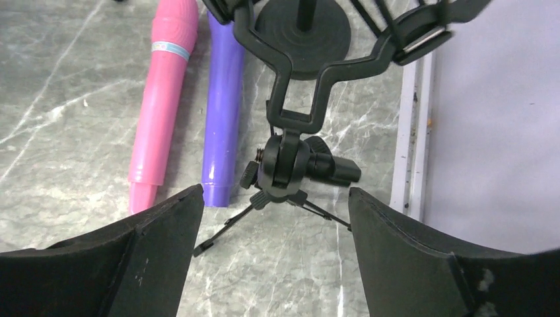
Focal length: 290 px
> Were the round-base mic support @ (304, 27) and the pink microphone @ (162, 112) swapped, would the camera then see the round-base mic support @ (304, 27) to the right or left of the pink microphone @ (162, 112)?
left
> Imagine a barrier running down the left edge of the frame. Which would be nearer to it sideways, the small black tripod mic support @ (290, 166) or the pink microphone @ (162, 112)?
the pink microphone
